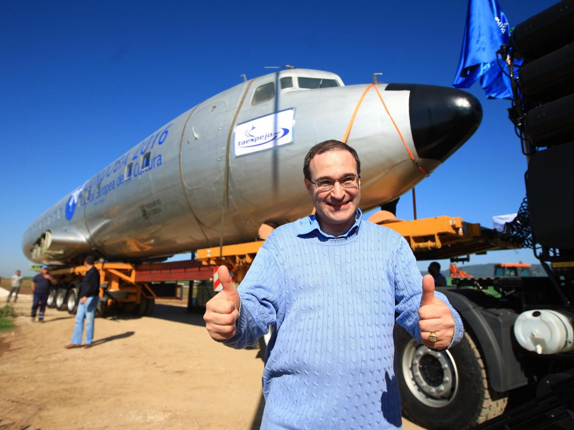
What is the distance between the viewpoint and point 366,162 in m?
4.64

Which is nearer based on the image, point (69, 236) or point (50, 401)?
point (50, 401)

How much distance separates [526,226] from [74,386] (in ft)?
19.2

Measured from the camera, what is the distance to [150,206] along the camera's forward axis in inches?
294

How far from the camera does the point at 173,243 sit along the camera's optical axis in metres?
7.89

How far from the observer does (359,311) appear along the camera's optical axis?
1.43 metres

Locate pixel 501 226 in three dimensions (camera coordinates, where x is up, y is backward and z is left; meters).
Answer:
(-0.20, -6.43, -3.68)

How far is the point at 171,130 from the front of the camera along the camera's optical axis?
7.25 metres

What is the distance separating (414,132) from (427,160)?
37 centimetres

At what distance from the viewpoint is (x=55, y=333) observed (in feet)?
28.9

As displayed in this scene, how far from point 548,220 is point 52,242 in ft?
40.2

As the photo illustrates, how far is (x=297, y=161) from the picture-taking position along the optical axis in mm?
5065

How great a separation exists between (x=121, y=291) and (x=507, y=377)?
33.0ft

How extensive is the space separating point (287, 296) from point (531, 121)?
2.83 m

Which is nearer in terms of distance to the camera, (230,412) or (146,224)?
(230,412)

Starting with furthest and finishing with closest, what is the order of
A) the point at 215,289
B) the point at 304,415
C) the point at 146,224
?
the point at 146,224
the point at 215,289
the point at 304,415

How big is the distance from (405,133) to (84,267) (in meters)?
10.2

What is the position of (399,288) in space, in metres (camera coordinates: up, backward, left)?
(-0.30, -1.53, -0.46)

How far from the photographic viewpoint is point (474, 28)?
5.83 meters

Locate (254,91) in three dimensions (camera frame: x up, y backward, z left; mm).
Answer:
(2001, -5988, 531)

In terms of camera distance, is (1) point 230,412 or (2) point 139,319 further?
(2) point 139,319

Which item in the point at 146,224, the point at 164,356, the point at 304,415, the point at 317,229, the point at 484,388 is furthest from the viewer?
the point at 146,224

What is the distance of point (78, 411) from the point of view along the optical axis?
157 inches
